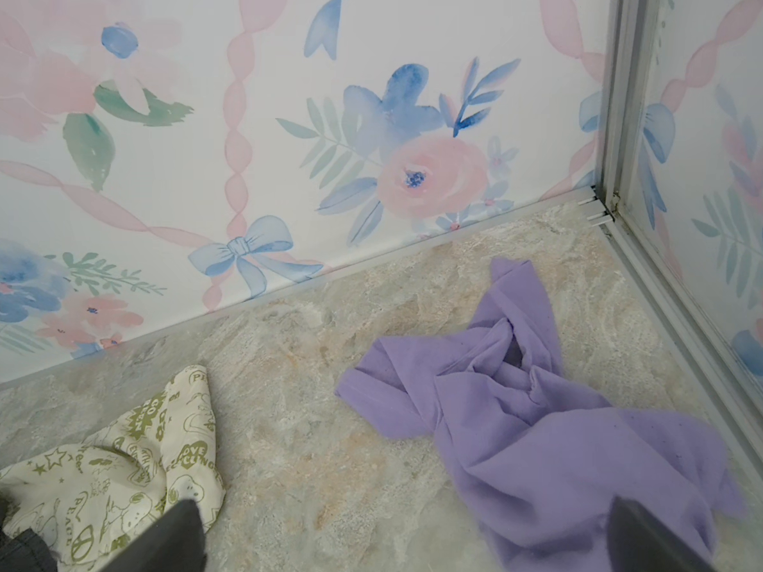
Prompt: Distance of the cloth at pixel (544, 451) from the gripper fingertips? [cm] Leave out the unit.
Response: 26.7

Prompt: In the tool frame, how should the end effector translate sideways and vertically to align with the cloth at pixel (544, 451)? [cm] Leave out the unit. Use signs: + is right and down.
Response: (10.7, 17.2)

